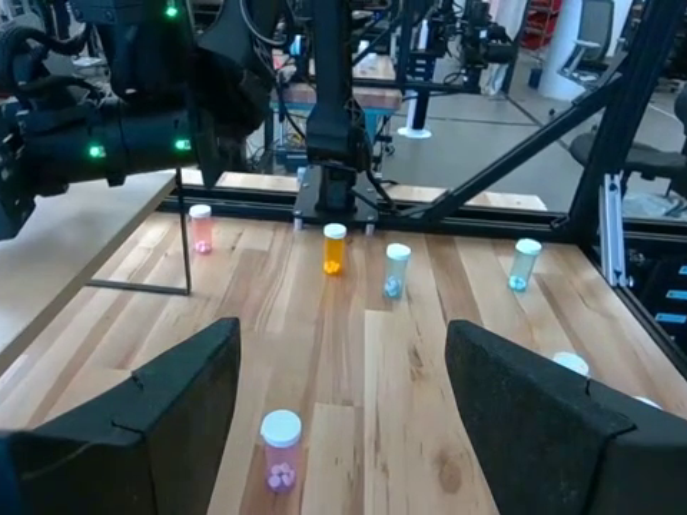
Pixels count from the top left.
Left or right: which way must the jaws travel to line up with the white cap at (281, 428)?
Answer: Left.
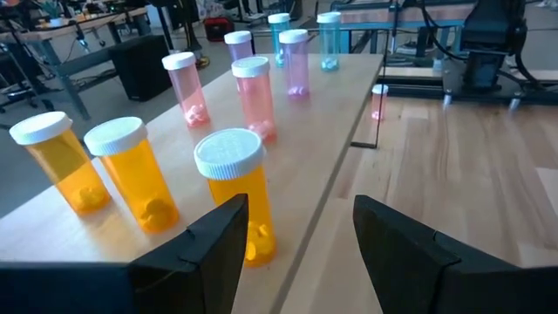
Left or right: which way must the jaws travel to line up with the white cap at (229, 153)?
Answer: Left.
